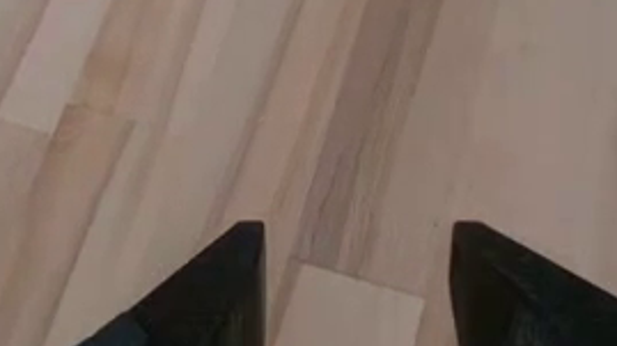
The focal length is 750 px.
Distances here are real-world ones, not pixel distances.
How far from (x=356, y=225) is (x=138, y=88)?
9.3 centimetres

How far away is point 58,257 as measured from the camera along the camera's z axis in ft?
0.821

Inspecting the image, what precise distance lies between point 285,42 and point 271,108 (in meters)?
0.026

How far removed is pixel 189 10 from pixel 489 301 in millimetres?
211

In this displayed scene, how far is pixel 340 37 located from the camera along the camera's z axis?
27.1 cm

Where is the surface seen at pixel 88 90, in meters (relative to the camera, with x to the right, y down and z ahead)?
(-0.080, -0.030, 0.267)

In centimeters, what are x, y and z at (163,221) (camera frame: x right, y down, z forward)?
(-4.9, 1.6, 25.3)

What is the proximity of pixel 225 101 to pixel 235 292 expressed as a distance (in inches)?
7.43

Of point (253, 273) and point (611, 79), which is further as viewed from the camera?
point (611, 79)

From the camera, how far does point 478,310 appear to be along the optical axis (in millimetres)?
95

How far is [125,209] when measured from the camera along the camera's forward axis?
25.4 cm

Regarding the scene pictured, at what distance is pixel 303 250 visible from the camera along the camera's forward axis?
25.0 cm

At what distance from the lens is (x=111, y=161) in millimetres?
259

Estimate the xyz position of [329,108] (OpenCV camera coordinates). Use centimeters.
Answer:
(0.7, -2.3, 26.3)

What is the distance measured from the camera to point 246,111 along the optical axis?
0.264 meters

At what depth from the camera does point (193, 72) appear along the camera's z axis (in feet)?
0.880

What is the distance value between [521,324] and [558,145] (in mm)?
189

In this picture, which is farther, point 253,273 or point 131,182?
point 131,182

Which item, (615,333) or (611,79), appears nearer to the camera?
(615,333)

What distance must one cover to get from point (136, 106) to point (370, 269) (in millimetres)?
101

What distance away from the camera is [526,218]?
25.1cm
